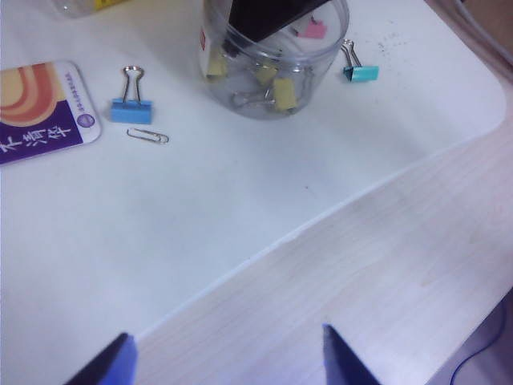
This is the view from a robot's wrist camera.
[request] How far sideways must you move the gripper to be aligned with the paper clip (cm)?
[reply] Left 7.2cm
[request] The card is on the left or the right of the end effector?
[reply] Left
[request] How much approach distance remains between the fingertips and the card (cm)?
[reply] About 17.0cm
